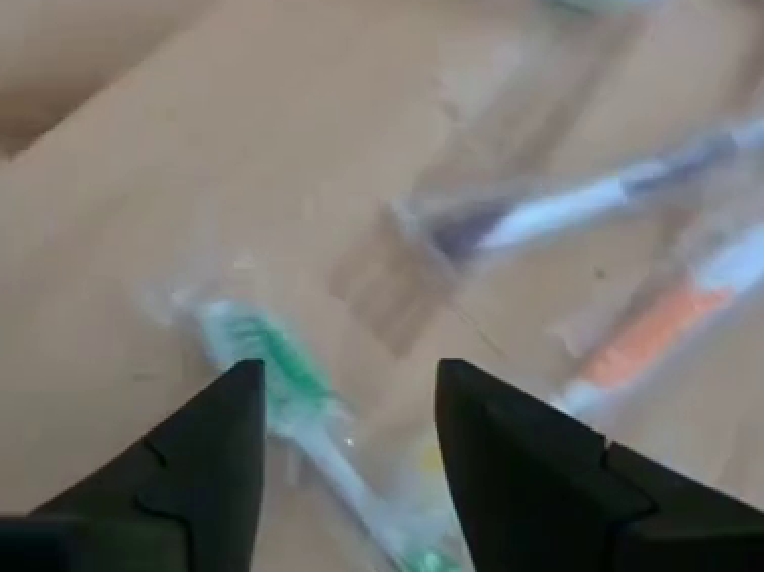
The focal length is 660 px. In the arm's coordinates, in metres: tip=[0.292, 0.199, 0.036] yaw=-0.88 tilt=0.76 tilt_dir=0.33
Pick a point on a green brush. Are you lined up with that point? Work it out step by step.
Green brush: pixel (304, 409)
Going straight down, the gripper lands at: (286, 409)
Gap right in the image ≈ 0.004 m
Gap up in the image ≈ 0.000 m
Image right, in the arm's axes = (cos(yaw), sin(yaw)) = (cos(-0.88), sin(-0.88)) = (0.637, -0.771)
Image up, in the arm's axes = (-sin(yaw), cos(yaw)) = (0.771, 0.637)
Move = gap right · image right + gap up · image up = 0.004 · (0.637, -0.771) + 0.000 · (0.771, 0.637) = (0.003, -0.003) m
Goal = tip + move = (0.292, 0.199) + (0.003, -0.003) = (0.295, 0.196) m
Length of the move = √(0.003² + (-0.003)²) = 0.004 m
Lined up (within 0.02 m)? 0.004 < 0.02, so yes
